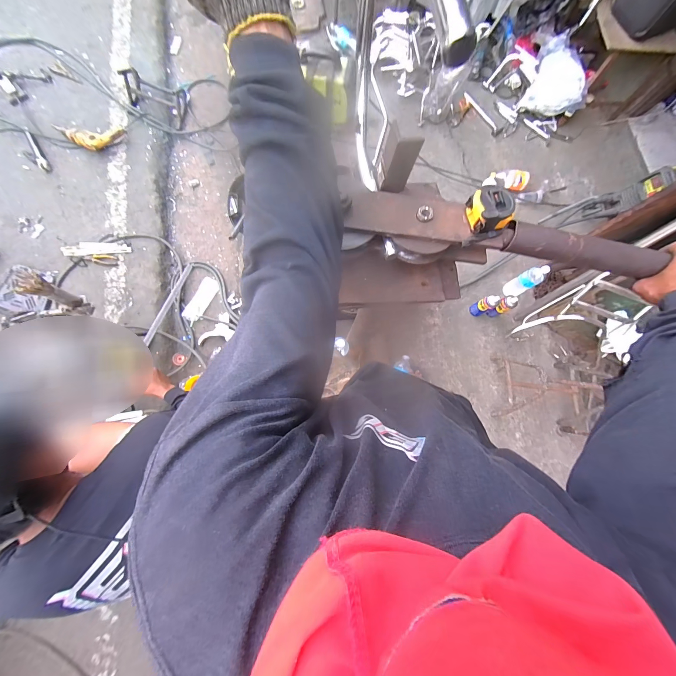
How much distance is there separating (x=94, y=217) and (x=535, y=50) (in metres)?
2.51

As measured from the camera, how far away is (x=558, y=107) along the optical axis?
1.62 meters

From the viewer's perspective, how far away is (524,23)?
1.62m

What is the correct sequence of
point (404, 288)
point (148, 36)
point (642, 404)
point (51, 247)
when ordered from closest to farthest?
point (642, 404) < point (404, 288) < point (51, 247) < point (148, 36)

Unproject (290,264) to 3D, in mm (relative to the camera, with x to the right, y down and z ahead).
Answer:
(-45, -69, 270)

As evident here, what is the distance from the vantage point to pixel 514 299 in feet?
4.17

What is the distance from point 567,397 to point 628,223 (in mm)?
735

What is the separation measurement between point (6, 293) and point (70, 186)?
61.2 cm

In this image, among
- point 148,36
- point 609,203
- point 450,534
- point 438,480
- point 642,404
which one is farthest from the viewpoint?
point 148,36

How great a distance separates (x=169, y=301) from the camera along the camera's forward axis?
4.573 ft

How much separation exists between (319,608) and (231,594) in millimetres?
47

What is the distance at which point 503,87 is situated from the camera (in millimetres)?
1724

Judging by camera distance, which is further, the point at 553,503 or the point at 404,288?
the point at 404,288

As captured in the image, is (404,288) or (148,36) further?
(148,36)

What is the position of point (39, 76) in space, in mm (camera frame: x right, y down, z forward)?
(-1610, -1407, 1549)

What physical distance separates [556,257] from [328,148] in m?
0.38

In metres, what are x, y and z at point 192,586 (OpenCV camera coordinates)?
(-0.068, 0.115, 0.134)

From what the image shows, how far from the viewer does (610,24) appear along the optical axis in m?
1.37

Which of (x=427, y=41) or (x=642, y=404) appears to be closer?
(x=642, y=404)

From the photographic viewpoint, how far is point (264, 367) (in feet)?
0.68

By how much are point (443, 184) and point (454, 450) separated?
64.14 inches

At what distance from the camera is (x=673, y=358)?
1.139ft

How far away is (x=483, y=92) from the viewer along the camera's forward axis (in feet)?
5.71
